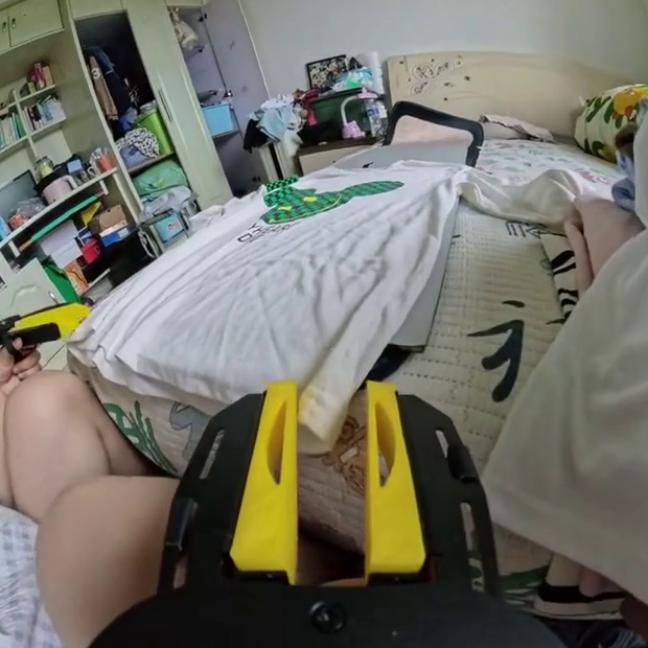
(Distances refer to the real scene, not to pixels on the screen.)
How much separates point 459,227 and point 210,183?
263.3 cm

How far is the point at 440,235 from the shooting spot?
12.47 inches

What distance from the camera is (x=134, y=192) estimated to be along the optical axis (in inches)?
74.34

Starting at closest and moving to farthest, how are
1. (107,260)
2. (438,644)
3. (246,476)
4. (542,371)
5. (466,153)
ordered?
(438,644) < (246,476) < (542,371) < (466,153) < (107,260)

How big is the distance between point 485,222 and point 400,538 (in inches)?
16.88

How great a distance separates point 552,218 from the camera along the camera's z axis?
0.309 metres

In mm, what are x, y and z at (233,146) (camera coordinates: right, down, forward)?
(-906, -1840, 2735)

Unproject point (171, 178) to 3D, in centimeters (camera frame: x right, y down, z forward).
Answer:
(-121.3, -123.3, 213.3)

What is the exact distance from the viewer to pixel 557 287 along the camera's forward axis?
0.229 metres

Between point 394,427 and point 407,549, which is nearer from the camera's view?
point 407,549

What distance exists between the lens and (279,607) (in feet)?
0.117

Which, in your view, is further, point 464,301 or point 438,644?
point 464,301

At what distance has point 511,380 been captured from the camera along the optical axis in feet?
0.541

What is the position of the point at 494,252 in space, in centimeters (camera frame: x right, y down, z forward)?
(19.0, -8.8, 30.2)

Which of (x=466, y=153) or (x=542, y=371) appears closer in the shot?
(x=542, y=371)

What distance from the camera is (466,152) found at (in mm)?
954

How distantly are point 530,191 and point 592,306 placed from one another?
0.306 m

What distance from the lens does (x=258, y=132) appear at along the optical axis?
6.484 ft

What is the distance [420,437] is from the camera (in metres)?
0.084

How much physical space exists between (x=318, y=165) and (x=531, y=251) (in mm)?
1987

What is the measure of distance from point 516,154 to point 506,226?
0.928m

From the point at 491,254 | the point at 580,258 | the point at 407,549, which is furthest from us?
the point at 491,254
